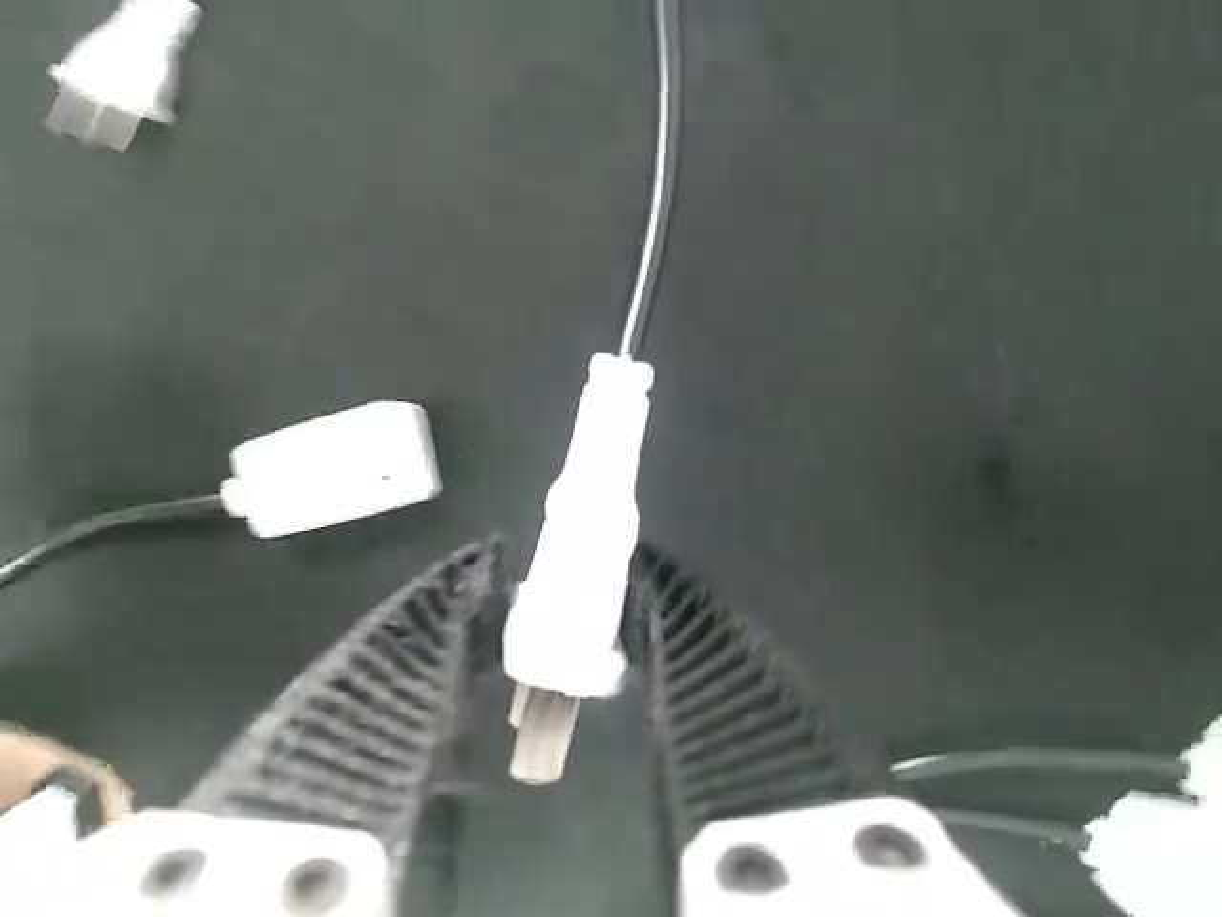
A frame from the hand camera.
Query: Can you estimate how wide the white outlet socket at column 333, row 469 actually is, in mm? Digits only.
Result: 30
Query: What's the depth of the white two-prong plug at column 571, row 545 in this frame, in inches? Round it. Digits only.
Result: 5
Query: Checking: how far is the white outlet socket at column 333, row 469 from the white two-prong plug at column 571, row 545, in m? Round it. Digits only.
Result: 0.14
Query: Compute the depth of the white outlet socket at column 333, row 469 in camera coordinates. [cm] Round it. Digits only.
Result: 24
